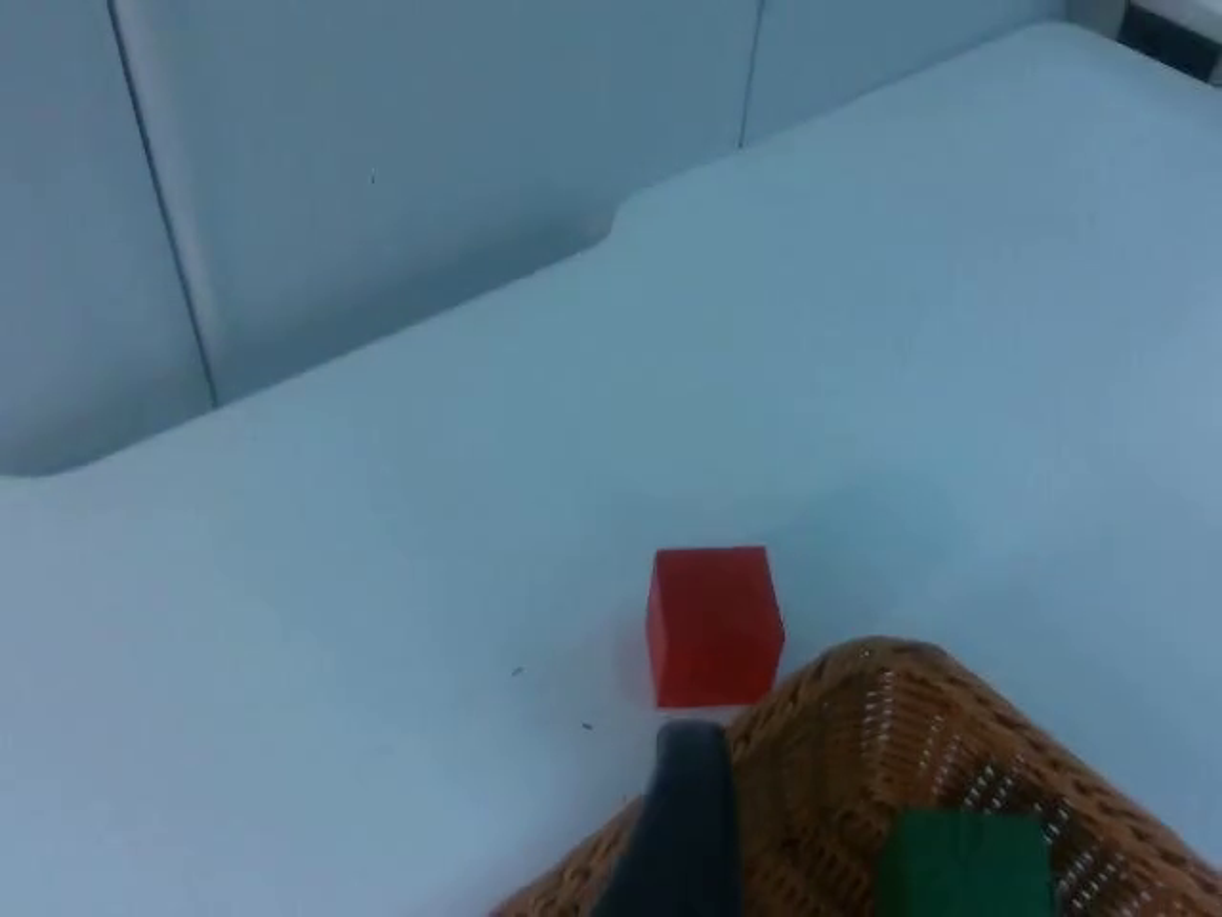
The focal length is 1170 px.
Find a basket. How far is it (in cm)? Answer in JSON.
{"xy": [884, 726], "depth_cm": 45.4}
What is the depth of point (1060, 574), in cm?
56.3
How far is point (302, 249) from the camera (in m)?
0.62
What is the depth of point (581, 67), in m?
0.68
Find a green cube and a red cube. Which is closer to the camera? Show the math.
Green cube: at (948, 864), depth ≈ 39.2 cm
Red cube: at (715, 616), depth ≈ 47.6 cm
Compare the depths: 39.2 < 47.6
Closer to the camera: green cube
